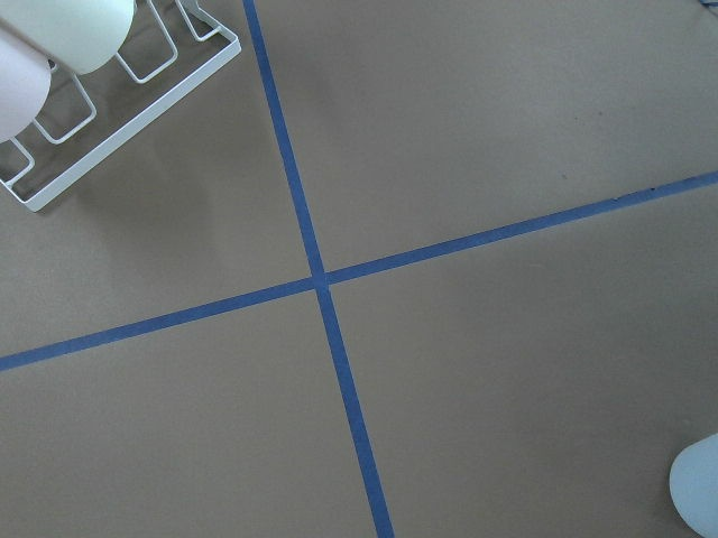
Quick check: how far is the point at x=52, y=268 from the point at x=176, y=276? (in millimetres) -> Somewhere around 97 mm.
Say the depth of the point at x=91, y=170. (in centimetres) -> About 42.7 cm from the camera.
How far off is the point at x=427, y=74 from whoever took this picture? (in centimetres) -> Somewhere near 45.3 cm.
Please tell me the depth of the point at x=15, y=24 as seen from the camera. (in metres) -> 0.326 m.
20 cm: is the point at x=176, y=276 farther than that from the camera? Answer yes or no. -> Yes.
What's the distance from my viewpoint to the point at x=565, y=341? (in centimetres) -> It's about 36.0 cm away.
